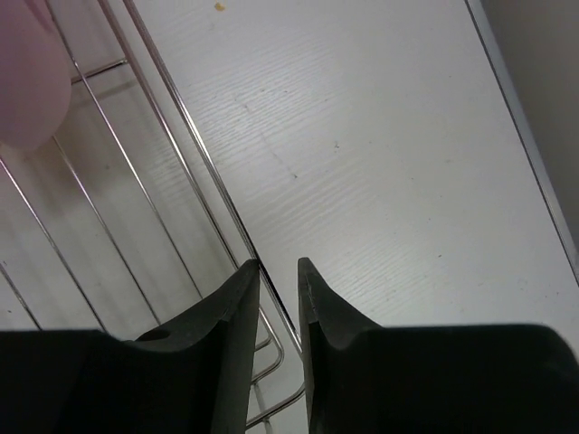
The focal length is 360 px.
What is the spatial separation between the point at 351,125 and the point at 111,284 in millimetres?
198

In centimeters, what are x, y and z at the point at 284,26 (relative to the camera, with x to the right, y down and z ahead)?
(-0.5, -13.2, 24.3)

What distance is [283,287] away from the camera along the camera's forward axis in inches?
10.20

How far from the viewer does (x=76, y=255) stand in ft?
0.75

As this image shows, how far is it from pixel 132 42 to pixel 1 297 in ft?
0.59

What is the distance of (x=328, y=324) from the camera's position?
7.9cm

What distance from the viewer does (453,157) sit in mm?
278

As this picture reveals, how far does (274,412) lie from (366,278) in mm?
122

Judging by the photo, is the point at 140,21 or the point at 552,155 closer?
the point at 140,21

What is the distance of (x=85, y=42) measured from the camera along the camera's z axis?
0.22 meters

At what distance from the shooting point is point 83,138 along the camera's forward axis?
0.735 ft

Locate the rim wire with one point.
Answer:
(166, 80)

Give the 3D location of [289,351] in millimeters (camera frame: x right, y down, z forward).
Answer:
(-1, 98, 265)

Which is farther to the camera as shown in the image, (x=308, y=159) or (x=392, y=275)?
(x=392, y=275)

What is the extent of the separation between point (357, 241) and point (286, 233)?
5.5cm

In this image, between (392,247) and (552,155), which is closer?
(392,247)

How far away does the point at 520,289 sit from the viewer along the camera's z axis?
30.2cm

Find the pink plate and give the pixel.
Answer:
(32, 71)

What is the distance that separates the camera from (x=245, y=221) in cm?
24.9
